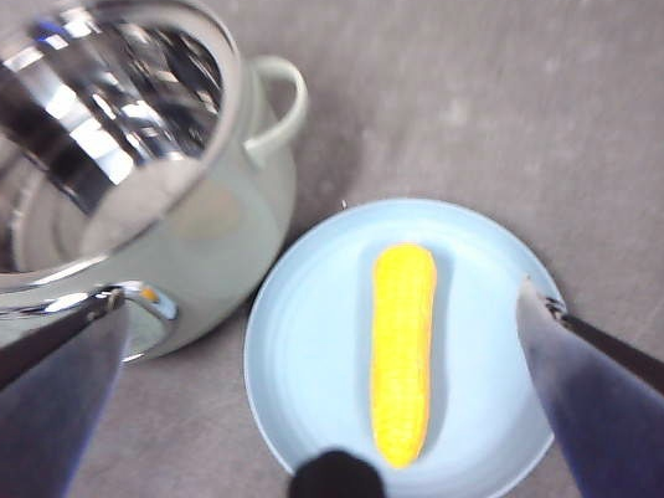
Question: Looking across the image horizontally, which side of the plate seen at x=308, y=333 are the gripper fingers on?
Answer: Right

Question: quick one: does the corn have to move left or right to line up with the gripper?
Answer: Left

Question: In which vertical direction within the image would the gripper move toward the plate seen at x=308, y=333?
Answer: Down

Question: i'm wondering: would 100 mm forward take the fingertips past the plate seen at x=308, y=333? (Y/N)
Answer: N

